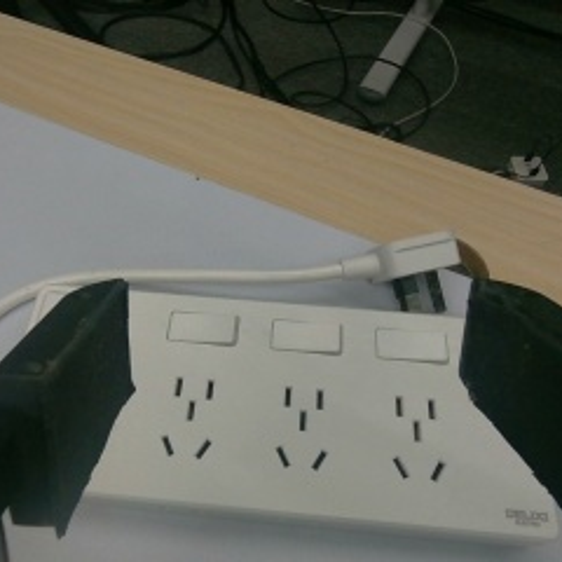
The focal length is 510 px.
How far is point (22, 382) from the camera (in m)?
0.066
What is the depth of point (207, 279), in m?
0.239
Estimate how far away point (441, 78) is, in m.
1.323
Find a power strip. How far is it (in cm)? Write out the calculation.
Position in the image: (300, 415)
Opposite edges: (321, 519), (343, 310)
Size in the image = √((343 − 321)² + (519 − 310)²) = 210 px
Physical size ≈ 8.4 cm
Depth = focal length × physical size / size in the image = 510 × 8.4 / 210 = 20.4 cm
